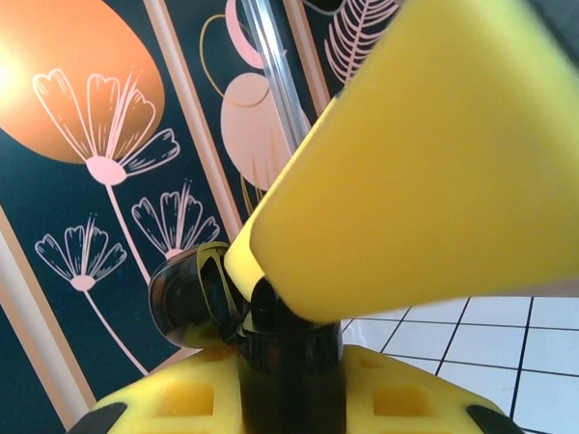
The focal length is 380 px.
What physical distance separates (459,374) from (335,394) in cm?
53.7

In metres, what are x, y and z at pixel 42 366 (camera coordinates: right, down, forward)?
(-0.299, 0.182, 0.457)

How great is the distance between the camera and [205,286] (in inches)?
2.75

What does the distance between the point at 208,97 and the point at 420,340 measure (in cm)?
56.7

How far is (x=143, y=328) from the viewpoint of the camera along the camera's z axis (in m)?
0.560

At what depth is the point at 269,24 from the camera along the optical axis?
0.818 meters

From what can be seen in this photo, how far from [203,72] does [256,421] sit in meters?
0.727

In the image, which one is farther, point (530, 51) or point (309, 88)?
point (309, 88)

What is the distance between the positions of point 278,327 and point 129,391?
28 millimetres

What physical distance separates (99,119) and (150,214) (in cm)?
15.4

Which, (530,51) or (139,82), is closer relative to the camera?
(530,51)

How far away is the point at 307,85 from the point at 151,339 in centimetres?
59.3

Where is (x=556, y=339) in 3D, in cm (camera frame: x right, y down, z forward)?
(37.3, 17.0, 52.2)

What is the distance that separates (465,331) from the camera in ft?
1.977

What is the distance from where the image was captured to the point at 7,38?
474 mm

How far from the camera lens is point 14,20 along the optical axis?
0.483 meters

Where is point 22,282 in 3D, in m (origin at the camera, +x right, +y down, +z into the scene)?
(-0.320, 0.078, 0.453)

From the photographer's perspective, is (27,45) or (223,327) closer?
(223,327)

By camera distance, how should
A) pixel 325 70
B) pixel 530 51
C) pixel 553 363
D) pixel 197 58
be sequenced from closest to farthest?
pixel 530 51, pixel 553 363, pixel 197 58, pixel 325 70

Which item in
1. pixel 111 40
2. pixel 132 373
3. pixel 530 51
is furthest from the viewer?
pixel 111 40

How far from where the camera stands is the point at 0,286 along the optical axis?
1.431ft

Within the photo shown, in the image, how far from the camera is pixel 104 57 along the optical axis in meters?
0.566

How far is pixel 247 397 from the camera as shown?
0.215 ft
